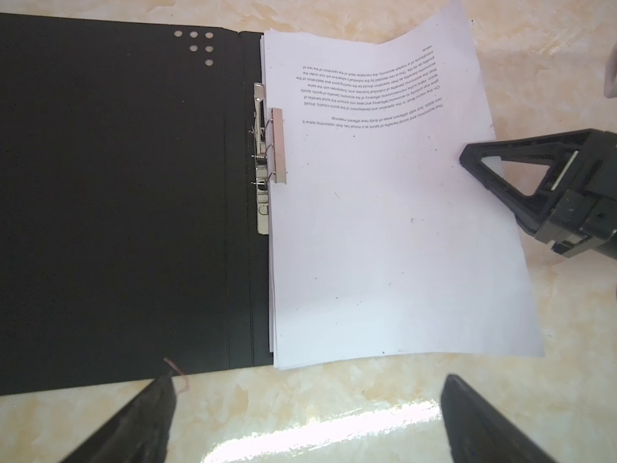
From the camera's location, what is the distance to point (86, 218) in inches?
9.12

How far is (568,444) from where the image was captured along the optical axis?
26.4 centimetres

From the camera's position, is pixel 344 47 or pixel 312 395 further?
pixel 344 47

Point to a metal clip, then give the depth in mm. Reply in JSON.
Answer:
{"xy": [278, 147], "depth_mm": 260}

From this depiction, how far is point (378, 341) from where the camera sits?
251 millimetres

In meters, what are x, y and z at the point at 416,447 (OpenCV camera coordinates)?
(0.092, 0.171, 0.240)

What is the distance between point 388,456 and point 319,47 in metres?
0.376

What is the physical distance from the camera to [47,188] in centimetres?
23.1

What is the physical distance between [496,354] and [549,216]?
0.149m

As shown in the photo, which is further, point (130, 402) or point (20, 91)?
point (20, 91)

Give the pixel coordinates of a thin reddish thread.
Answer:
(178, 371)

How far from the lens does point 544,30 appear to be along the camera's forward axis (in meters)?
0.383

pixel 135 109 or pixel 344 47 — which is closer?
pixel 135 109

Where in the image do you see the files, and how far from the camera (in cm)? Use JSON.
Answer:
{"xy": [370, 240], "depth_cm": 27.0}

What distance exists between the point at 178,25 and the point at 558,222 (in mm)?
364

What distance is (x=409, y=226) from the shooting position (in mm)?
280

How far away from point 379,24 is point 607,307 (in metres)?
0.388

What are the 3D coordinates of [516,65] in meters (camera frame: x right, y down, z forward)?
(0.264, -0.197, 0.359)

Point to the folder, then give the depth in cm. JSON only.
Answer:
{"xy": [88, 197], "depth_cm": 23.5}

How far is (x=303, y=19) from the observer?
0.317 meters

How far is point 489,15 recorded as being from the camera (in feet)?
1.213
